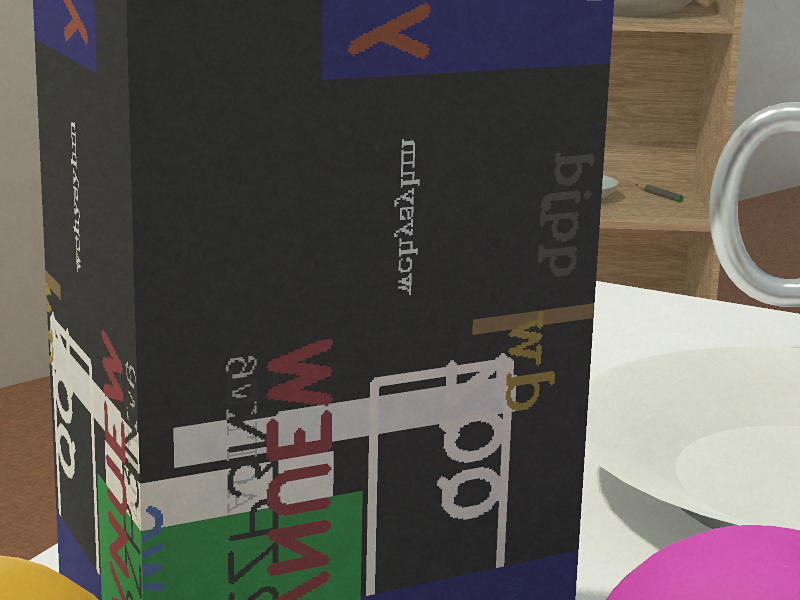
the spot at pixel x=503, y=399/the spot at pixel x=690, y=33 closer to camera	the spot at pixel x=503, y=399
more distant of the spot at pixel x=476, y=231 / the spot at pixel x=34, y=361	the spot at pixel x=34, y=361
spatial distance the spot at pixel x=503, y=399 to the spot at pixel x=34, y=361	278.0 cm
